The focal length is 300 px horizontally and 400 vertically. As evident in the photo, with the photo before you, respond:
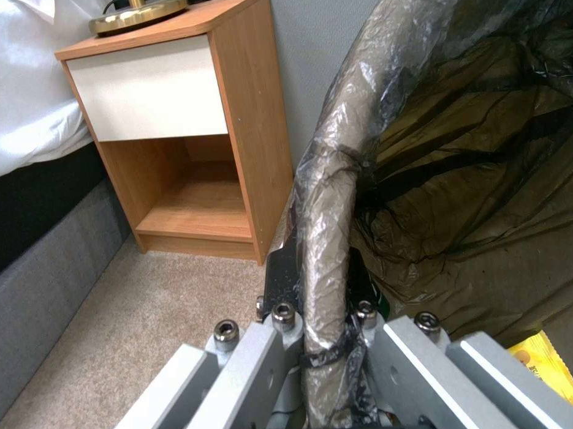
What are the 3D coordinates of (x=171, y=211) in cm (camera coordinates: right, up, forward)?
(-35.3, 0.7, 92.6)

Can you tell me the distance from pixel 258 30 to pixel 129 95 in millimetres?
315

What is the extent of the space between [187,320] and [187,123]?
0.346m

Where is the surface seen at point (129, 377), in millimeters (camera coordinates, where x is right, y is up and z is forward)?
(-336, -263, 637)

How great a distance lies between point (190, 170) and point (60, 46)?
0.449 metres

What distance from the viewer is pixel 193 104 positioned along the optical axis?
61.8 cm

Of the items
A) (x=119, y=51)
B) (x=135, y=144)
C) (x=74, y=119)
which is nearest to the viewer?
(x=119, y=51)

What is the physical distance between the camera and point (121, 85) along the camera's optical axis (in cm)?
64.3

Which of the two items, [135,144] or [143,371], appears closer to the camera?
[143,371]

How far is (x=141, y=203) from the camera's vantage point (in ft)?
2.977

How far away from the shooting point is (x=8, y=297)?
0.628 meters

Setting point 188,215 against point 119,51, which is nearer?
point 119,51

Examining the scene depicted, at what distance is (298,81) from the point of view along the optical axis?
868 mm

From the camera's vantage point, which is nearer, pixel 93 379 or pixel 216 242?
pixel 93 379

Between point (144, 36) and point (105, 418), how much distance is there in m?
0.562

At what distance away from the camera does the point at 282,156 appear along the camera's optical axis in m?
0.900

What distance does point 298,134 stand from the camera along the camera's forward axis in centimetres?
94.6

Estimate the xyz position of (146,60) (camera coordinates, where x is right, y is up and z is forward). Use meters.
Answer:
(-0.276, 0.229, 0.591)

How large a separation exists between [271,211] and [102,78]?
46.1 centimetres

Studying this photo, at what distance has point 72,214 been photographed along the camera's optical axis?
766 millimetres

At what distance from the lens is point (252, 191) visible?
28.57 inches

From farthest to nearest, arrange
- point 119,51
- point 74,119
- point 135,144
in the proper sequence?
1. point 135,144
2. point 74,119
3. point 119,51

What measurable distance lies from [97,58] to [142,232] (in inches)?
15.46
